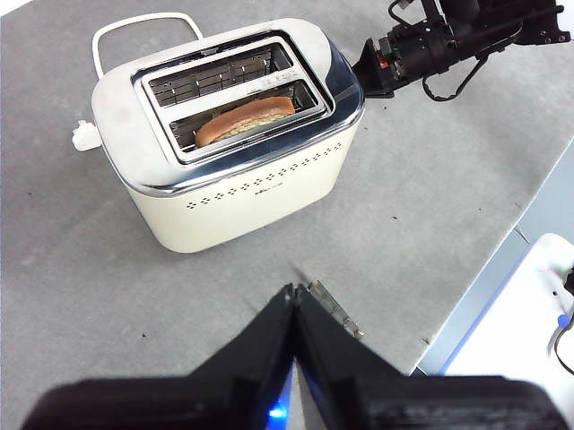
What is the maximum extent of the bread?
1: 6.5 cm
2: 14.2 cm
3: 21.0 cm
4: 9.6 cm
4
Tell me the width of the toaster in the real world.
1: 23.7 cm
2: 33.5 cm
3: 47.3 cm
4: 66.8 cm
1
Is the toaster or is the white plug at 86,138 the farther one from the camera?
1: the white plug
2: the toaster
1
